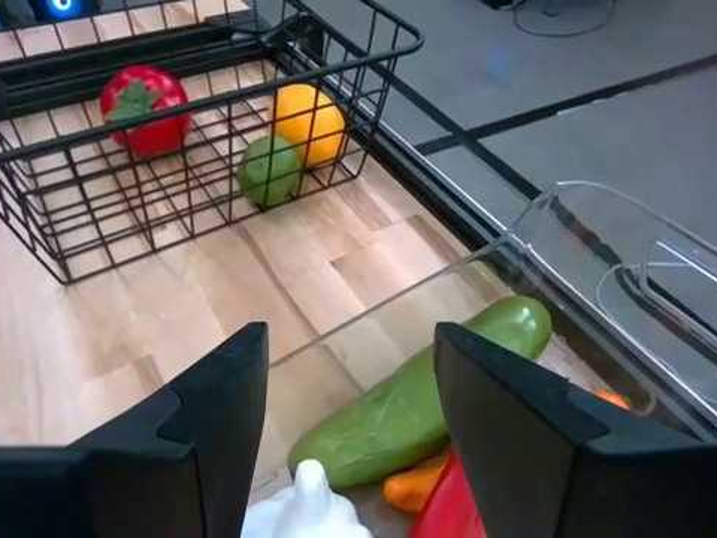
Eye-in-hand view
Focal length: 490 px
what in-plane offset gets the end effector aligned with the cucumber at [417, 395] in the wrist cam view
A. 3.7 cm to the left / 8.4 cm up
B. 3.7 cm to the right / 8.4 cm up
C. 3.7 cm to the left / 8.4 cm down
D. 3.7 cm to the right / 8.4 cm down
Answer: D
What's the forward offset of the cucumber at [417, 395] from the fingertips along the tool axis?
A. 9.9 cm
B. 4.1 cm
C. 6.4 cm
Answer: A
